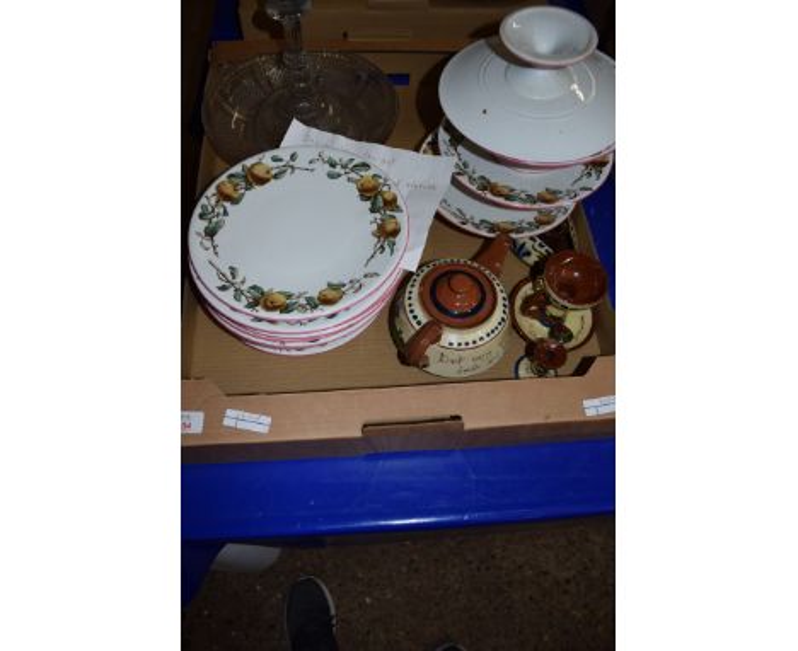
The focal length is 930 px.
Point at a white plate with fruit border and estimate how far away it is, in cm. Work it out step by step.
Location: (299, 232)
Endpoints: (190, 247), (408, 217)
Span in pixels = sqrt((408 - 190)^2 + (247 - 217)^2) = 220 px
Real span: about 22.1 cm
Depth = focal length * real span / span in pixels = 930 * 22.1 / 220 = 93.4 cm
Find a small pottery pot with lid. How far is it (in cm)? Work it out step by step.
Location: (454, 314)
Endpoints: (418, 367), (508, 237)
Span in pixels = sqrt((508 - 418)^2 + (367 - 237)^2) = 158 px
Real span: about 16.0 cm
Depth = focal length * real span / span in pixels = 930 * 16.0 / 158 = 94.2 cm
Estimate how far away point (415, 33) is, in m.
1.165
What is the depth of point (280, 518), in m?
0.947
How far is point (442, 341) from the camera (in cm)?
92.6
